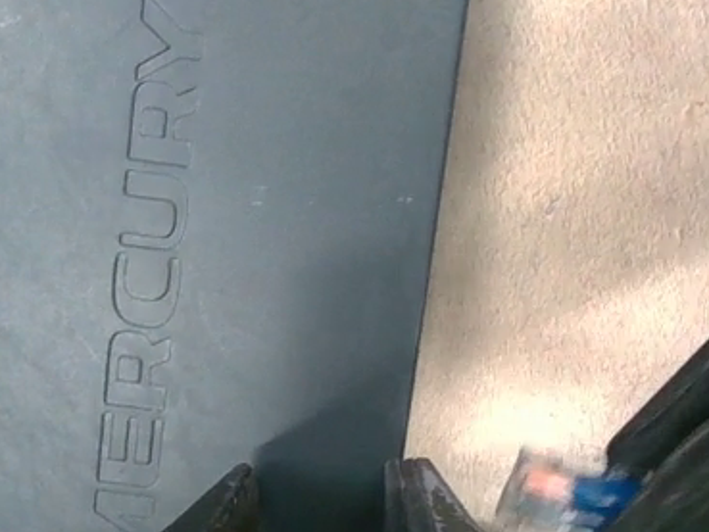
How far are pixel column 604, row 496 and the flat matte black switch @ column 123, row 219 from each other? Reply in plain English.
Looks like 9.2 cm.
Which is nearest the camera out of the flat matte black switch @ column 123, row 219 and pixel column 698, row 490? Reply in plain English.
Should be pixel column 698, row 490.
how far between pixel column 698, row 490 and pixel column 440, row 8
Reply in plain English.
About 8.8 cm.
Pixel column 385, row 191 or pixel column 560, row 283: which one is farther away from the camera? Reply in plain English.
Pixel column 560, row 283 is the more distant one.
